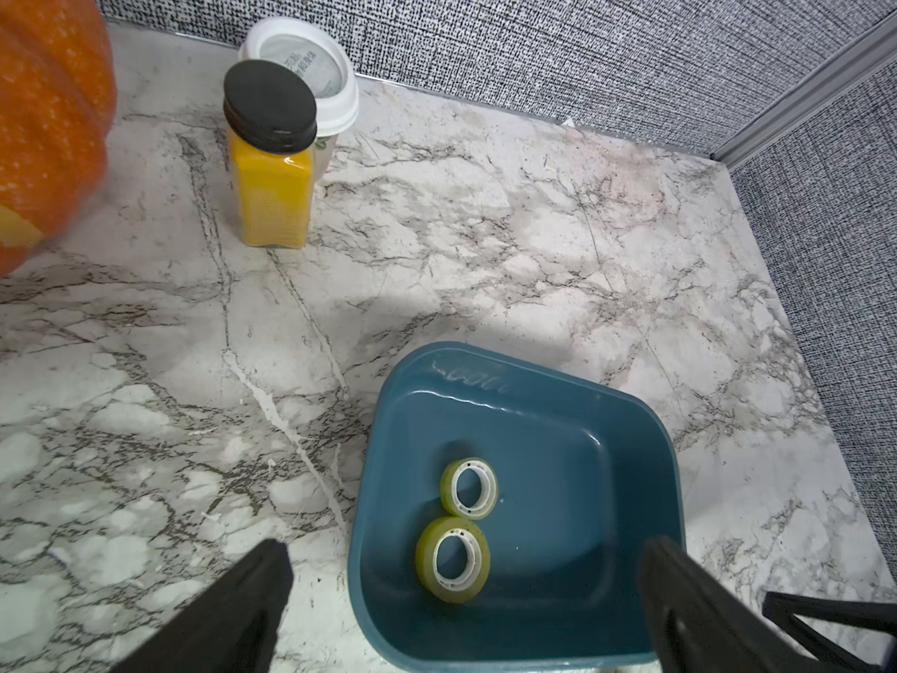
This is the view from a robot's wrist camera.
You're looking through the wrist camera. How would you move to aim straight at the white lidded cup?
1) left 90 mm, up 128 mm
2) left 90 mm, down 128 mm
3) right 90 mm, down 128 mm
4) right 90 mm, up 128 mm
1

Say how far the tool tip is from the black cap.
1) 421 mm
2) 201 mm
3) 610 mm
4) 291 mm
2

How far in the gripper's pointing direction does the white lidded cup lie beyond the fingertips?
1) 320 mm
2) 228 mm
2

